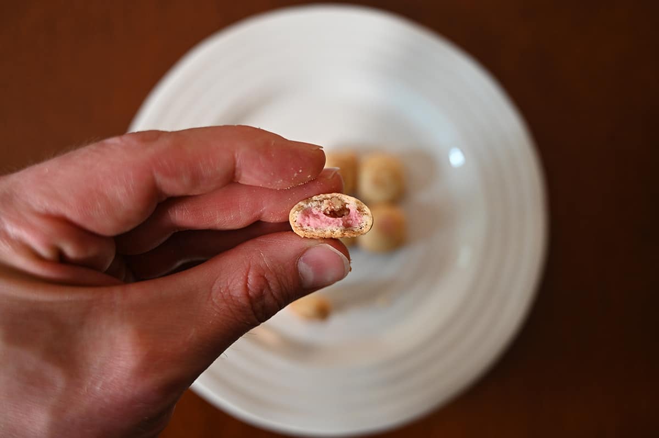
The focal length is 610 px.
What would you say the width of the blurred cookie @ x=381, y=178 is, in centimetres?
2.4 centimeters
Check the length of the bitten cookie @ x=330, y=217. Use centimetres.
2.6 centimeters
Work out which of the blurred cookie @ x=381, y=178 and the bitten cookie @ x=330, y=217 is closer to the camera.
The bitten cookie
